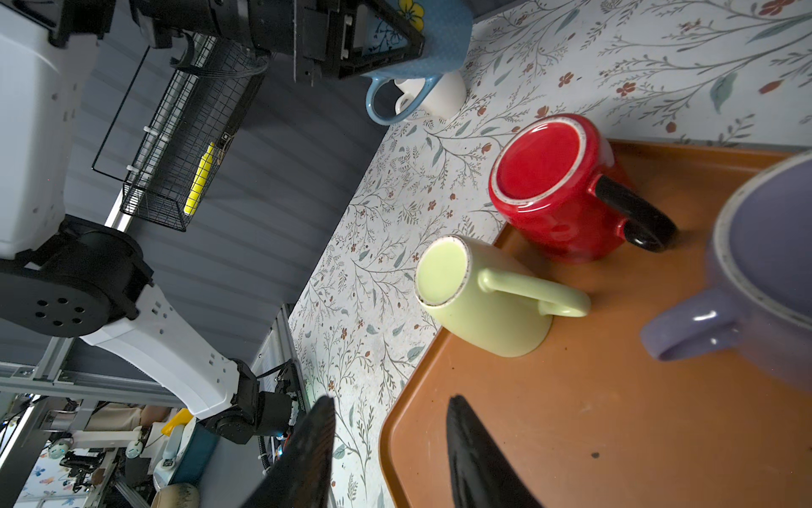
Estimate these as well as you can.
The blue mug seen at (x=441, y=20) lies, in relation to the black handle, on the left side of it in the image.
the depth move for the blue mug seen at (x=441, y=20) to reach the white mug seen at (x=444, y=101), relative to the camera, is farther
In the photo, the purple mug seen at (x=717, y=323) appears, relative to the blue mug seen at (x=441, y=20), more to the right.
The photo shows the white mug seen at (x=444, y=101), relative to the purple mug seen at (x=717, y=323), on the left.
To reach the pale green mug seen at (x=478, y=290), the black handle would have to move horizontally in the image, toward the left.
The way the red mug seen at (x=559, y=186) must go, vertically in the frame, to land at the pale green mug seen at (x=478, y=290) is down.
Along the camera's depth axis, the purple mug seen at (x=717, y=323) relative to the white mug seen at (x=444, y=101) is closer.
